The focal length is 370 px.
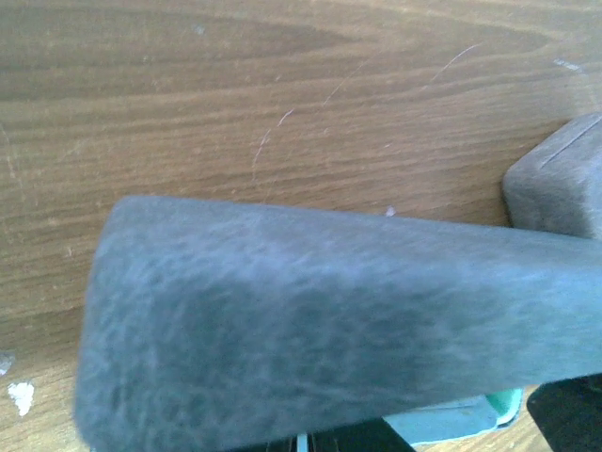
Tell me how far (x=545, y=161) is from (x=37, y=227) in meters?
0.177

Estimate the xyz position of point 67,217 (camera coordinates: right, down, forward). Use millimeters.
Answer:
(-61, -3, 96)

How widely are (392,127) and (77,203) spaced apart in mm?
105

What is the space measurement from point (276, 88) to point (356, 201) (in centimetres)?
4.7

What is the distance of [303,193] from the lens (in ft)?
0.404

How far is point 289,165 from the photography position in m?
0.120

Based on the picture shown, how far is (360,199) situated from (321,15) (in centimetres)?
6.2

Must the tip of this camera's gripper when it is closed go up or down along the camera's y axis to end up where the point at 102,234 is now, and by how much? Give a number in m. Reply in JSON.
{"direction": "up", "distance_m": 0.033}

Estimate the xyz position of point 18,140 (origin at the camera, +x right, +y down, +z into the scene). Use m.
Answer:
(-0.070, -0.022, 0.090)

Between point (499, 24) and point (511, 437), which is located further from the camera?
point (511, 437)

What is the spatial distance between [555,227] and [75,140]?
168 mm

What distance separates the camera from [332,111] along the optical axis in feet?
0.407

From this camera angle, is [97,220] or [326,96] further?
[326,96]

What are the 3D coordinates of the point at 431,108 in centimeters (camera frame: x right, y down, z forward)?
(5.1, -4.7, 14.1)

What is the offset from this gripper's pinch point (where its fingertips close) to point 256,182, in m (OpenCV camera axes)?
(-0.014, -0.049, 0.021)

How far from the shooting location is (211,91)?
10.7 centimetres

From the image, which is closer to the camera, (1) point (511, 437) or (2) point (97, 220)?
(2) point (97, 220)

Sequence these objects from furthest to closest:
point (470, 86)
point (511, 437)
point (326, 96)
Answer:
point (511, 437) → point (470, 86) → point (326, 96)

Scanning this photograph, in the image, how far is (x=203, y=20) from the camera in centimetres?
10.4

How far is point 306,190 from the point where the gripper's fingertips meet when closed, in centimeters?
5.5

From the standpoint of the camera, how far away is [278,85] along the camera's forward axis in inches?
4.55

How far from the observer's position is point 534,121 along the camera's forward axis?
0.166m

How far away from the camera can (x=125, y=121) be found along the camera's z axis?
3.91 inches

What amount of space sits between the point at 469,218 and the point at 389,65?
2.81 inches

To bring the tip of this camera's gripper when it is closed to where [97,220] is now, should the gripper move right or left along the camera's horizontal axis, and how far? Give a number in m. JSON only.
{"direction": "left", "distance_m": 0.055}

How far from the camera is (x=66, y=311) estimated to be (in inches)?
3.89

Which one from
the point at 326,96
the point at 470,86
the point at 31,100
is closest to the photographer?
the point at 31,100
